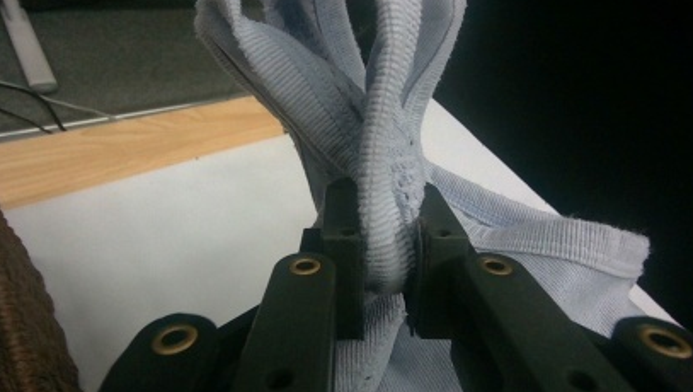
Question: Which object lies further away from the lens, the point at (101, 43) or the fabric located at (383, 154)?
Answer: The point at (101, 43).

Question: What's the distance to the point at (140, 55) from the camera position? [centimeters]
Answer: Roughly 139.6 centimeters.

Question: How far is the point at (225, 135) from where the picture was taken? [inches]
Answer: Roughly 17.6 inches.

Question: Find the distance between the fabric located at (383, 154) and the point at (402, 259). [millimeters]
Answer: Roughly 26 millimeters.

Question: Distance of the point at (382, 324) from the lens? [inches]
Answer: Roughly 4.1 inches.

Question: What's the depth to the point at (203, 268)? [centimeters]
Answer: Roughly 31.5 centimeters.

